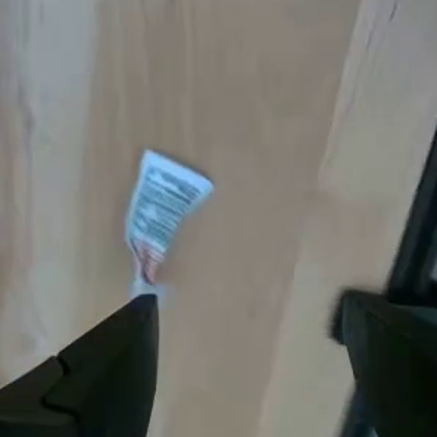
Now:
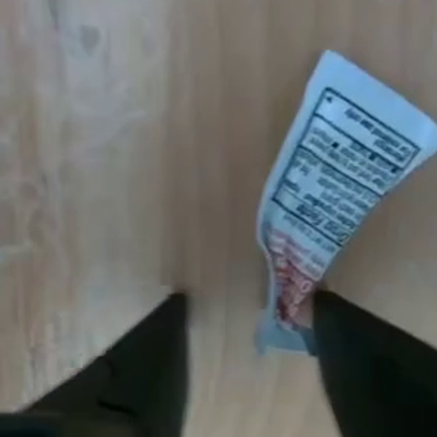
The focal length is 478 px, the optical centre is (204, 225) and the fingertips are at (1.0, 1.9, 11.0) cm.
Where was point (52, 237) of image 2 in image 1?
[17, 239]
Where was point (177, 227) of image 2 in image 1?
[84, 234]
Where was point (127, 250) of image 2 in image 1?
[57, 248]
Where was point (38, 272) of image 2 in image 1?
[7, 259]
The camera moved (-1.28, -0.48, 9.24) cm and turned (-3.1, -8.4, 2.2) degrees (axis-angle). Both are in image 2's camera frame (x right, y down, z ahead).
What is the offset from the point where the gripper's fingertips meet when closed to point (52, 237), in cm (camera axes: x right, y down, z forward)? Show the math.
Match in image 1: (17, 239)
Lens distortion: small
With the camera's turn undone = (17, 239) rotated by (3.1, 8.4, -2.2) degrees = (94, 219)
Shift in x = 94 - 52 = 42 px
Pixels from centre = 94 - 204 = -110 px
Depth = (focal length * move right - pixels from centre * move ahead) / shift = (478 * (-1.28) - (-110) * 9.24) / 42 = (-611.84 - (-1016.4)) / 42 = 404.56 / 42 = 9.6 cm
Right of the camera = (x - centre x) * depth / focal length = (52 - 204) * 9.6 / 478 = -3.1 cm
Down from the camera = (y - centre y) * depth / focal length = (237 - 225) * 9.6 / 478 = 0.2 cm
From the fingertips = (right, down, depth) - fingertips = (-3.1, 0.2, 9.6) - (1.0, 1.9, 11.0) = (-4.1, -1.7, -1.4) cm
Between the fingers? no
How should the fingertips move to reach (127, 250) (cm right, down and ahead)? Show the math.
Match in image 1: (57, 248)
Lens distortion: small
With the camera's turn undone = (57, 248) rotated by (3.1, 8.4, -2.2) degrees = (132, 226)
Shift in y = 226 - 250 = -24 px
Pixels from centre = 226 - 225 = 1 px
Depth = (focal length * move down - pixels from centre * move ahead) / shift = (478 * (-0.48) - 1 * 9.24) / (-24) = (-229.44 - 9.24) / (-24) = -238.68 / (-24) = 9.9 cm
Right of the camera = (x - centre x) * depth / focal length = (127 - 204) * 9.9 / 478 = -1.6 cm
Down from the camera = (y - centre y) * depth / focal length = (250 - 225) * 9.9 / 478 = 0.5 cm
From the fingertips = (right, down, depth) - fingertips = (-1.6, 0.5, 9.9) - (1.0, 1.9, 11.0) = (-2.6, -1.4, -1.1) cm
Between the fingers? maybe
